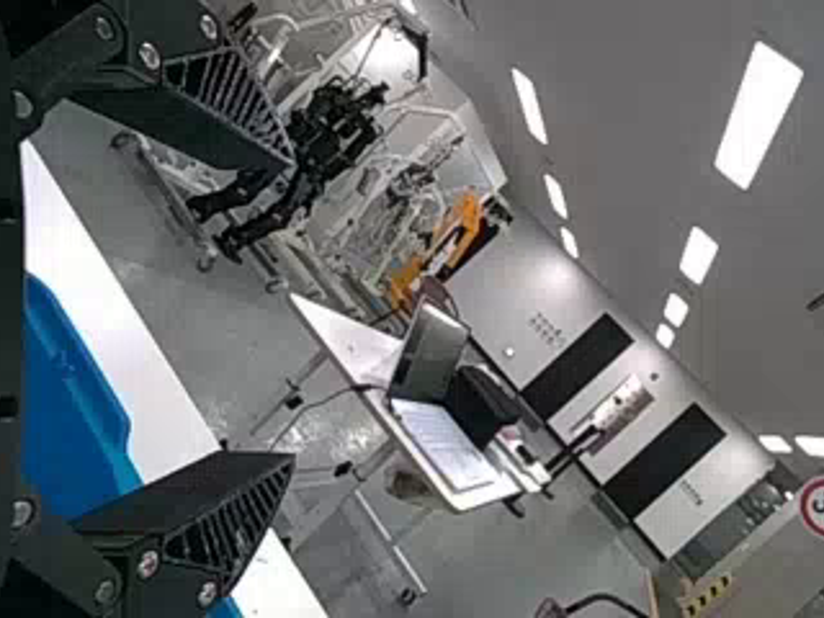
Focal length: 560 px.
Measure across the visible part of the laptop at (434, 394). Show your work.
True size ≈ 36.9 cm
Endpoints: (417, 308), (452, 485)
Size in pixels = √((452 − 417)² + (485 − 308)²) = 180 px
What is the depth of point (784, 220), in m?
3.579
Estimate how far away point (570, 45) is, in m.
4.124
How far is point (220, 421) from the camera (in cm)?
204.9
